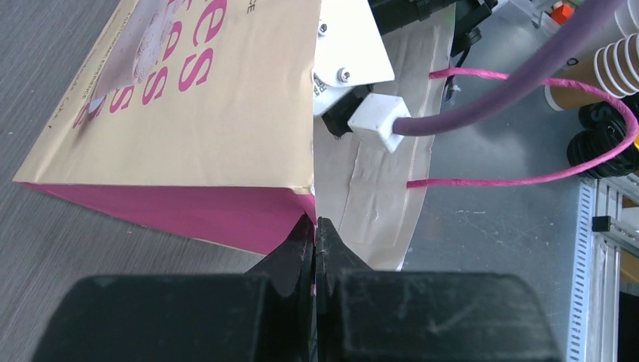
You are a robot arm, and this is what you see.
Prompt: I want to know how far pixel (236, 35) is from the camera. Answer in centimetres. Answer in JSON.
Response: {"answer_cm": 12.9}

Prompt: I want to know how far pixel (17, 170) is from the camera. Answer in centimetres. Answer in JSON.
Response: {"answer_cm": 29.4}

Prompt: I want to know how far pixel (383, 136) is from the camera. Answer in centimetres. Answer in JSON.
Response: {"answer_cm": 12.9}

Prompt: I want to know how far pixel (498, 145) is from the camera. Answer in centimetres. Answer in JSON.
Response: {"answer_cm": 53.5}

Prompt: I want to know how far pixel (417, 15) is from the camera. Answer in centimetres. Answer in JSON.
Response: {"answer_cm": 18.8}

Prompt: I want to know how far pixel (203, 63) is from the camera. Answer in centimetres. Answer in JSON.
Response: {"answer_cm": 13.6}

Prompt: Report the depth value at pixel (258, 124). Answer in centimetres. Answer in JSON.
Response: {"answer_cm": 11.0}

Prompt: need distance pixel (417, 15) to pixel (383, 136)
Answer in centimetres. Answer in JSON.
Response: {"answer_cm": 10.4}

